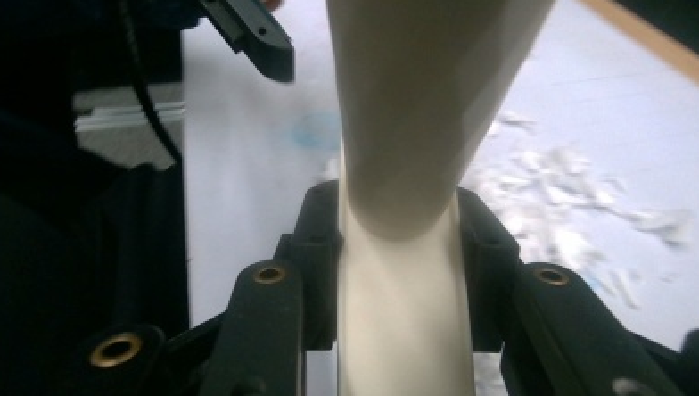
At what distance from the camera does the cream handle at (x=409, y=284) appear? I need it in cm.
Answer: Approximately 8.2cm
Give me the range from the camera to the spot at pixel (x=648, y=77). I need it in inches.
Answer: Approximately 15.5in
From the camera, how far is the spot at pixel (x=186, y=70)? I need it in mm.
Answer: Approximately 352mm
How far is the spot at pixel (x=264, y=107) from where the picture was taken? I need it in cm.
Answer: Approximately 32.4cm
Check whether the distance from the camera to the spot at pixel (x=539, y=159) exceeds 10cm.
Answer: Yes
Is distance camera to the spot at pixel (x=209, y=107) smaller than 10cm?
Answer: No
